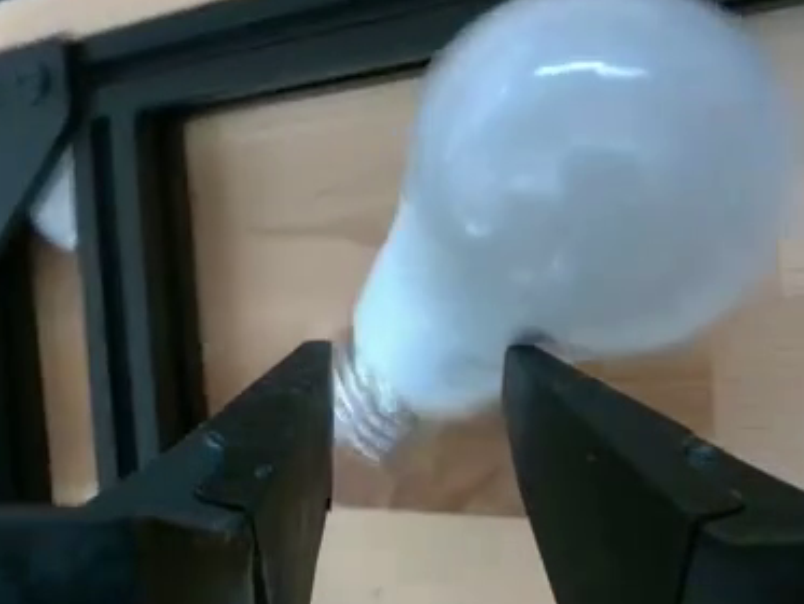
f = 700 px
distance camera the frosted-white lightbulb
(Unit: inches) Round it. Write numbers in words. four inches
Verify: width of the frosted-white lightbulb > 1 inch? yep
What distance separates the black frame rail from the camera? (Unit: inches) Round it. Write numbers in words. six inches
